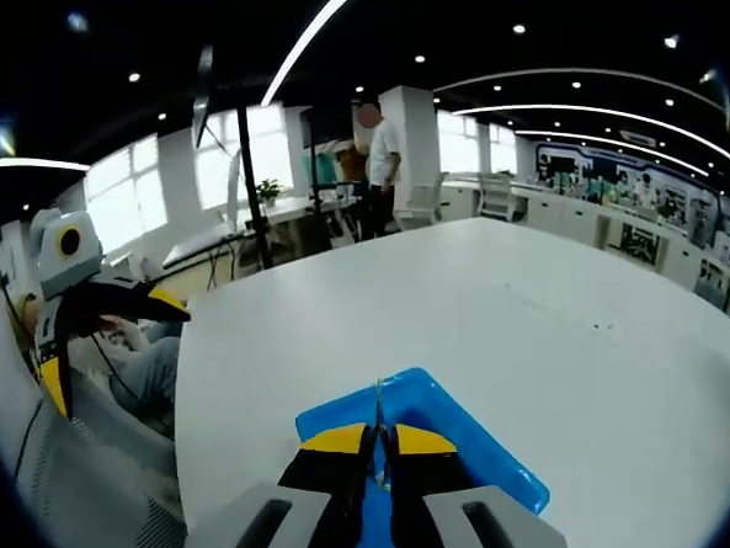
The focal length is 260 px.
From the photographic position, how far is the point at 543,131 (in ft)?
13.740

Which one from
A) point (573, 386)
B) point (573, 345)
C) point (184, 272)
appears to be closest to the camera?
point (573, 386)

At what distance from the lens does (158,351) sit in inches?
23.25

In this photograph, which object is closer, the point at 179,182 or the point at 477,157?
the point at 179,182

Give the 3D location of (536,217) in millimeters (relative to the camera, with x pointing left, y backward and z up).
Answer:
(-1617, -2060, 582)

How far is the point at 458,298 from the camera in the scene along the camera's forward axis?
0.434 meters

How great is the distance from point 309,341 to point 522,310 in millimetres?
346

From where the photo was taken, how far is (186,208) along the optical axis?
3202 millimetres

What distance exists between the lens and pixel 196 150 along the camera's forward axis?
301.5 centimetres

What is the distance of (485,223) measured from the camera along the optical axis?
38.10 inches

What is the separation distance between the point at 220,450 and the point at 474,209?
3029mm

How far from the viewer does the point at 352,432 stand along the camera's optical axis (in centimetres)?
8.6

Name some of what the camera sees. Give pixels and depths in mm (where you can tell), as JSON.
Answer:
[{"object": "container", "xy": [473, 457], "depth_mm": 153}, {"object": "standing person", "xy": [381, 157]}, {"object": "tweezers", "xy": [377, 418]}]

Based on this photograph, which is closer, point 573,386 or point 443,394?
point 443,394

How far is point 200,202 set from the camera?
3.285 metres

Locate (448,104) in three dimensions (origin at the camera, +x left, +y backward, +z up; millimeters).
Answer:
(-1532, -4030, 3306)

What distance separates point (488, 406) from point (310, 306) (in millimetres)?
341

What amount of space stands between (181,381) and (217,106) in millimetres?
4335
